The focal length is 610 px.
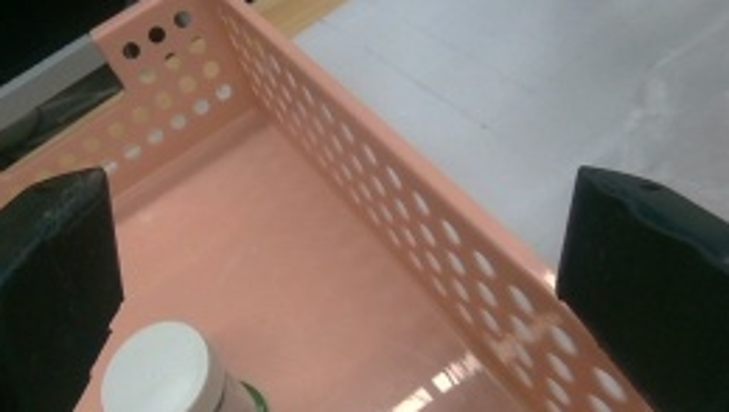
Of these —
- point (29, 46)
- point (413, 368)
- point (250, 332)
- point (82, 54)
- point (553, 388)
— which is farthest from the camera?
point (29, 46)

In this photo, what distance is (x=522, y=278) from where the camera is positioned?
0.16m

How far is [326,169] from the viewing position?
283mm

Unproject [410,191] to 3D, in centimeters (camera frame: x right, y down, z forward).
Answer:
(1.4, -0.4, 19.5)

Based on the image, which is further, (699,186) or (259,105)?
(259,105)

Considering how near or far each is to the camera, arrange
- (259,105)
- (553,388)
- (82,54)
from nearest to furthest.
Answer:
(553,388)
(82,54)
(259,105)

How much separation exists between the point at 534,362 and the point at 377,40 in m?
0.24

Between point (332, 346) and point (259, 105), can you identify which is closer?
point (332, 346)

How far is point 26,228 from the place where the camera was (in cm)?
7.9

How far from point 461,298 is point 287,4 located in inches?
12.30

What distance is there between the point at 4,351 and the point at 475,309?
160mm

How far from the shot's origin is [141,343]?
0.657 ft

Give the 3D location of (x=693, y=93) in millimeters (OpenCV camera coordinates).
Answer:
(143, -48, 282)

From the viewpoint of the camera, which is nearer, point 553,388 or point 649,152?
point 553,388

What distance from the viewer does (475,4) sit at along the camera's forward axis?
36.3 cm

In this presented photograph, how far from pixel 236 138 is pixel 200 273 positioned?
3.43 inches

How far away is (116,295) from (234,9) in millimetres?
199

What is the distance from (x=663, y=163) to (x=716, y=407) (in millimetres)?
207

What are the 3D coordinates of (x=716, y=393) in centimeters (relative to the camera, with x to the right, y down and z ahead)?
(4.2, 2.3, 7.6)

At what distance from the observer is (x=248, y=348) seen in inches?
9.97

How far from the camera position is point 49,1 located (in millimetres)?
1553

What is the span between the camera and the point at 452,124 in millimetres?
308

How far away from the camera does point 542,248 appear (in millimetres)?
252
